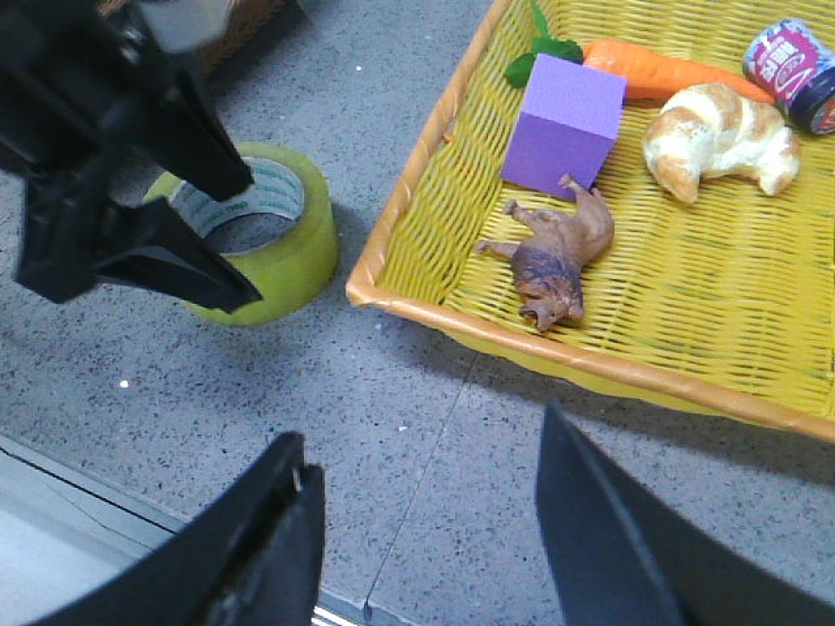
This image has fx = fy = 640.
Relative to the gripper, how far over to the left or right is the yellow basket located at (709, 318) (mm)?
Right: 167 mm.

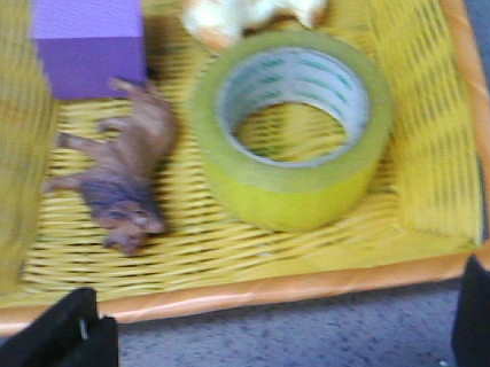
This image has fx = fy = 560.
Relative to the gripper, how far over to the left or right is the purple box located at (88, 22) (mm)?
Left: 112 mm.

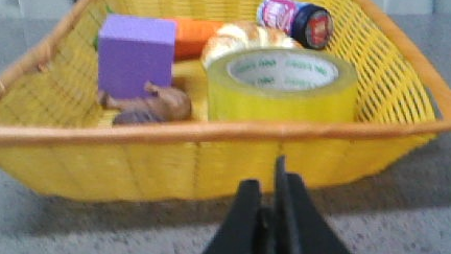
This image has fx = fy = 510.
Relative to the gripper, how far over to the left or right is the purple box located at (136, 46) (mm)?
Left: 108 mm.

